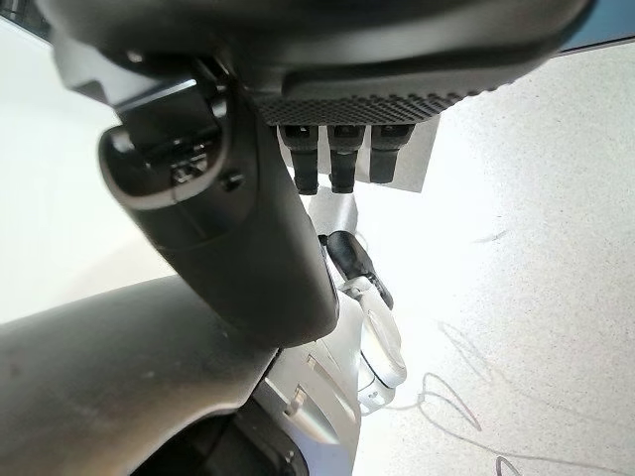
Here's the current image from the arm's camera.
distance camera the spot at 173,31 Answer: 4.2 cm.
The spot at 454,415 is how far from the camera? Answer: 64.0 cm.
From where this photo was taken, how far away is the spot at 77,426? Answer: 6.2 cm.
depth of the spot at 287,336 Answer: 11.1 cm.
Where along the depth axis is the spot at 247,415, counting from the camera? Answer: 10.5 cm.
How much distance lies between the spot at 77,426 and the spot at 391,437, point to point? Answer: 75.3 cm.
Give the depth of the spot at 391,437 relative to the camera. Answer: 67.3 cm.
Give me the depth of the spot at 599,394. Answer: 57.8 cm.
